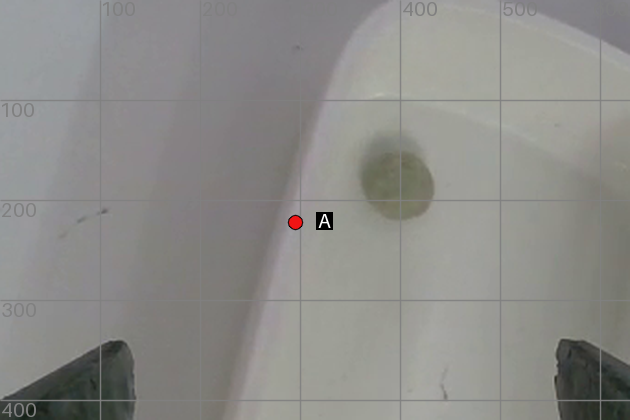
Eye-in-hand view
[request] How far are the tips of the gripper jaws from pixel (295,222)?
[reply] 130 mm.
